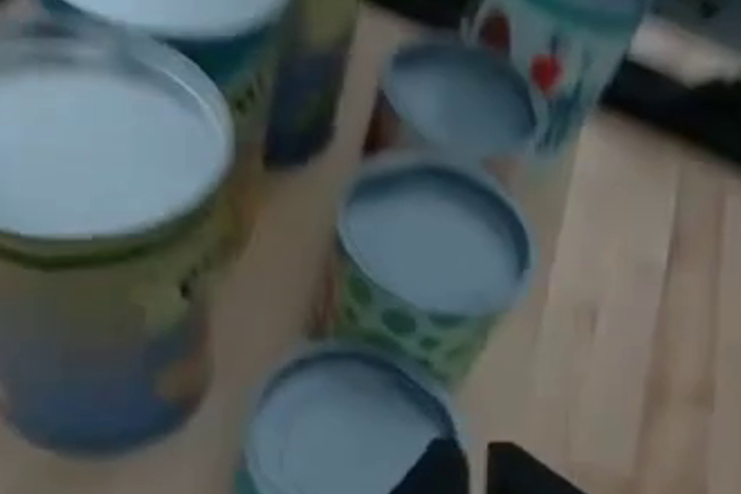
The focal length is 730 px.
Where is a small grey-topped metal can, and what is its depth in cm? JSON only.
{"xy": [432, 261], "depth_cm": 23.0}
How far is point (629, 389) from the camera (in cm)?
47.7
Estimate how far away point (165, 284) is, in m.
0.166
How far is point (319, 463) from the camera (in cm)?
21.3
